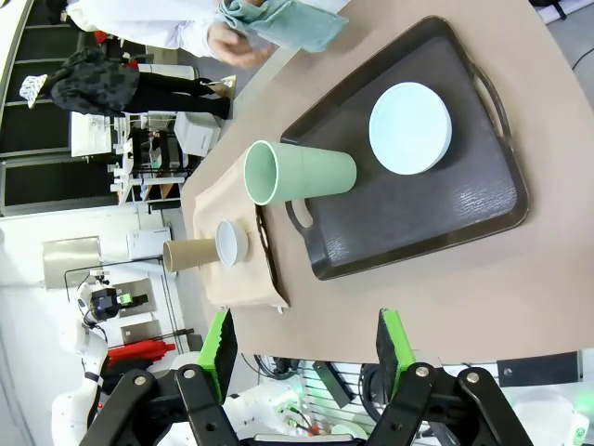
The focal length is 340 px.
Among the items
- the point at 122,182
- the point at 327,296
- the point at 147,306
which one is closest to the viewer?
the point at 327,296

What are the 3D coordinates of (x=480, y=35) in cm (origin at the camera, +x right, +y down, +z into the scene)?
(23.1, -24.5, 33.3)

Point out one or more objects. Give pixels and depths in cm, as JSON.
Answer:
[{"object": "black tray", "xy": [464, 213], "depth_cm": 39.0}, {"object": "green cup", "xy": [303, 172], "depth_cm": 44.4}]

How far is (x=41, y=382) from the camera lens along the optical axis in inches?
114.18

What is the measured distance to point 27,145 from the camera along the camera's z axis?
3133 mm

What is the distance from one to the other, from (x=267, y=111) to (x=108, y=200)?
150.28 inches

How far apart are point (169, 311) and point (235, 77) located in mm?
3027

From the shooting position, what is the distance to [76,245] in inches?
138.54

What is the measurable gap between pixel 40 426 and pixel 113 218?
2898mm

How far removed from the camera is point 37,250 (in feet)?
10.454

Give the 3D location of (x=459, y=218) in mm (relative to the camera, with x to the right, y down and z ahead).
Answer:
(206, -13, 396)

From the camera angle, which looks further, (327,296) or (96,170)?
(96,170)

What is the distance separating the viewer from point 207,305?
1.116m

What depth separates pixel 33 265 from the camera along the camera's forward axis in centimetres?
313.1

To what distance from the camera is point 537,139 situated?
1.003 ft

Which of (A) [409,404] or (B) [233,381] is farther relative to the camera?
(B) [233,381]

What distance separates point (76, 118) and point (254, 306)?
291.5 cm

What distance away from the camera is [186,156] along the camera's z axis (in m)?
3.157
